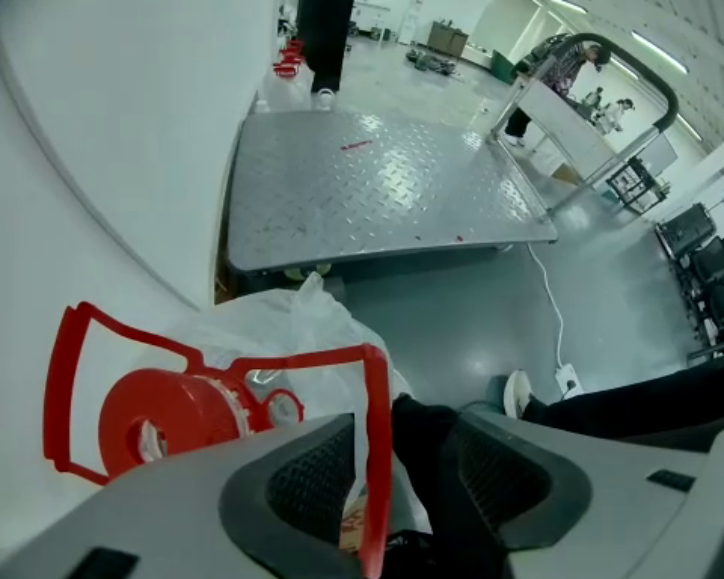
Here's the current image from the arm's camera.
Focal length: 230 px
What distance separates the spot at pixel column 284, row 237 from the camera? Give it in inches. 19.0
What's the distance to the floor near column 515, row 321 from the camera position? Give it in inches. 26.3
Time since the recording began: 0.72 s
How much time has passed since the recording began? 0.72 s have passed since the recording began.
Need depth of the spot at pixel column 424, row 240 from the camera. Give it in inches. 21.1
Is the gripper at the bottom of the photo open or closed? Open
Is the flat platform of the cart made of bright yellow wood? No, it is a grey textured metal-looking surface.
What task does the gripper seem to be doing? Handling a large red-capped bottle
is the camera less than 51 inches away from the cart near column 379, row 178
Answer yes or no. yes
